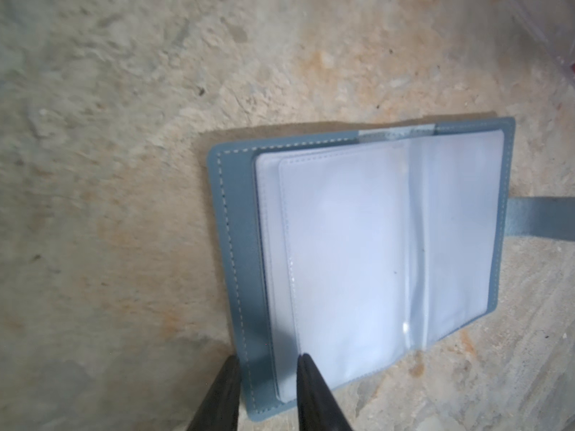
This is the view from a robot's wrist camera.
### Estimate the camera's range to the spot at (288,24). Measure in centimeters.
It's 8.9 centimeters away.

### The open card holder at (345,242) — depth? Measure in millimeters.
Depth: 103 millimeters.

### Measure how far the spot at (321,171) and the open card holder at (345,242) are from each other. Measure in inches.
They're about 1.2 inches apart.

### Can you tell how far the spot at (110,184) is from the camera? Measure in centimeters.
Its depth is about 7.0 centimeters.

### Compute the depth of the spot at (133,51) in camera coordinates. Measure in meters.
0.069 meters, roughly.

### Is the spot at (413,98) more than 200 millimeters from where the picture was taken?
No

